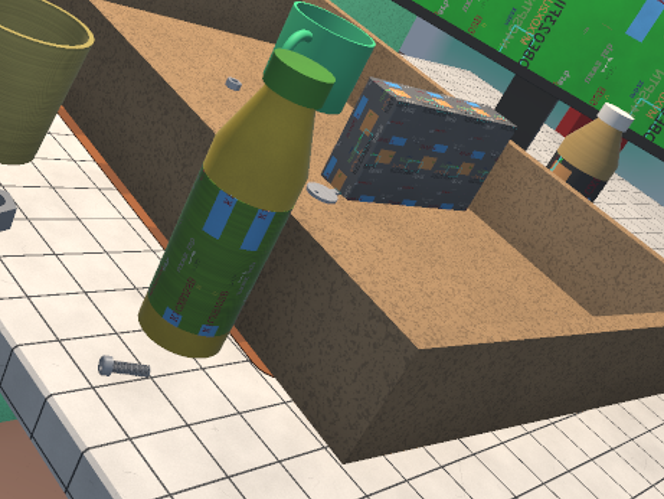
Input: What's the distance from my viewpoint to the box at (415, 147)?
1) 70.0 centimeters
2) 148.7 centimeters
Output: 1
Input: In this picture, how far from the camera is the bolt at (121, 368)?
1) 38.1 centimeters
2) 60.4 centimeters
Output: 1
Input: Quick one: depth of the bottle at (236, 209)?
1) 38.5 centimeters
2) 19.0 centimeters
Output: 1
Input: Range to the surface at (611, 206)?
1) 1041.9 centimeters
2) 236.0 centimeters
3) 112.3 centimeters
4) 495.8 centimeters
Output: 3
Input: Judging from the image, how far is the box at (415, 147) from the bottle at (236, 209)?
1) 34.0 centimeters
2) 9.8 centimeters
3) 14.8 centimeters
4) 22.5 centimeters
Output: 1
Input: What is the distance between the bolt at (121, 368) and the surface at (582, 240), measured point to point?
1) 48.2 centimeters
2) 31.8 centimeters
Output: 1
Input: which one is more distant the surface at (445, 369) or the surface at (582, 240)
1) the surface at (445, 369)
2) the surface at (582, 240)
Output: 2
